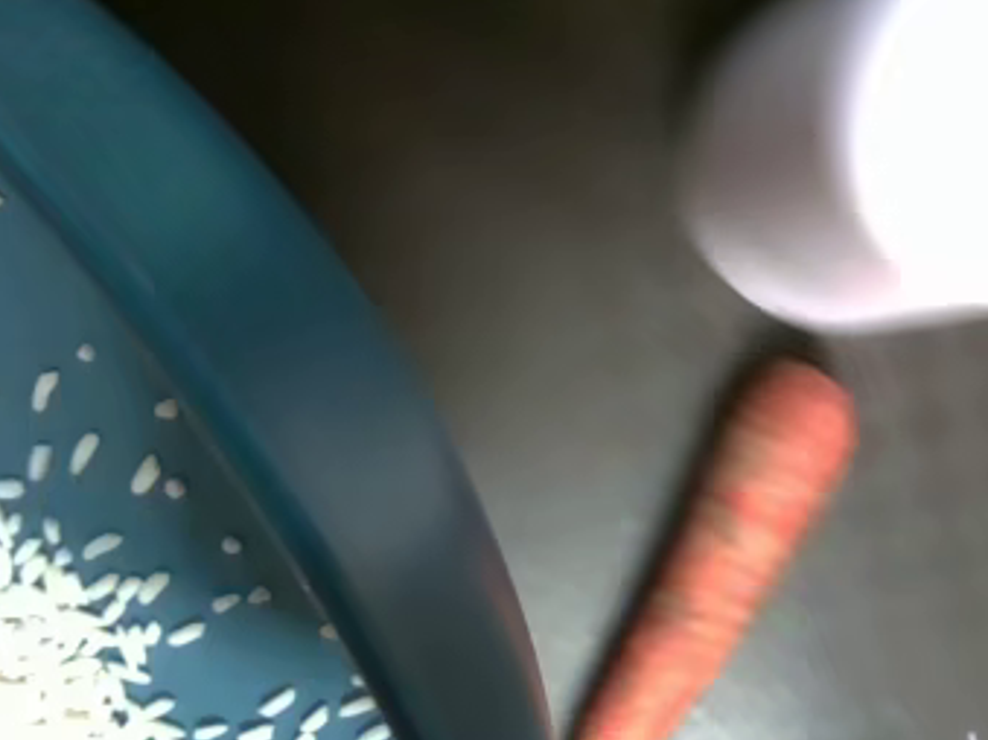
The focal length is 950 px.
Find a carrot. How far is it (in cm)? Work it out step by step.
Location: (791, 438)
Opposite edges: (677, 545), (767, 594)
Apparent size = √((767 - 677)² + (594 - 545)²) = 102 px
Real size ≈ 2.3 cm
Distance = focal length × real size / apparent size = 950 × 2.3 / 102 = 21.4 cm
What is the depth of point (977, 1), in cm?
13.4
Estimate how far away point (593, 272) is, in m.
0.223
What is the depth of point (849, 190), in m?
0.143
